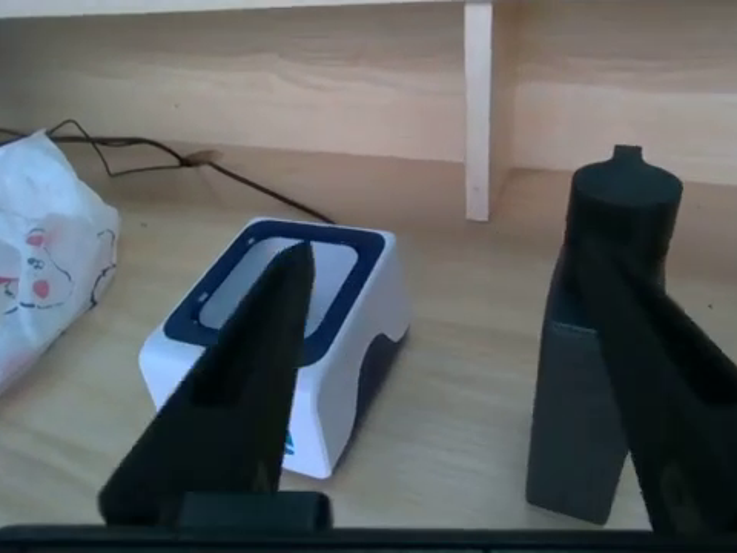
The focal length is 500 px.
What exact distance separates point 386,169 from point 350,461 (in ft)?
1.02

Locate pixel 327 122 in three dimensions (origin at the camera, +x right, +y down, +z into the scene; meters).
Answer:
(-0.041, -0.160, 0.521)

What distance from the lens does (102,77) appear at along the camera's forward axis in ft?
2.08

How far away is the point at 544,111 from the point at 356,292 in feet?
0.96

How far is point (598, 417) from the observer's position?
16.1cm

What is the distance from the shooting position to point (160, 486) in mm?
69

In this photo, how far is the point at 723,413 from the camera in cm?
7.2

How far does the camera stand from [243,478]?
7.1cm

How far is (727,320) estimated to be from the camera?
284mm

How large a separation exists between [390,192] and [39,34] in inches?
19.99

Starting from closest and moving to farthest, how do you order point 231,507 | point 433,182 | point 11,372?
point 231,507 < point 11,372 < point 433,182

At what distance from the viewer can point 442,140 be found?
0.48m

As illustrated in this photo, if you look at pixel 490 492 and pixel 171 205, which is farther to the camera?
pixel 171 205

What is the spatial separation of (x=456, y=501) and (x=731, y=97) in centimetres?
36.8

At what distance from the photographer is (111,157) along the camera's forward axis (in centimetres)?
63.4

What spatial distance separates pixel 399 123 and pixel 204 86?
237 millimetres

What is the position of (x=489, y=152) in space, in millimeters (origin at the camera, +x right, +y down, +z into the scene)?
(89, -91, 358)

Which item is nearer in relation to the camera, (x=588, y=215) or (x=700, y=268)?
(x=588, y=215)

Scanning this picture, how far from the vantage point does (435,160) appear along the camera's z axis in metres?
0.49

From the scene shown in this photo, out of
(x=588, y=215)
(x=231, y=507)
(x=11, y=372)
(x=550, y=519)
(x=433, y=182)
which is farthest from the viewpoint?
(x=433, y=182)

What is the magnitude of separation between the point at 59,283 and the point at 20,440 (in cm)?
10.3

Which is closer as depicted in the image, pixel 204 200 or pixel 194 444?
pixel 194 444

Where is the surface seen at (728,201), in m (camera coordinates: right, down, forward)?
(0.289, -0.060, 0.372)
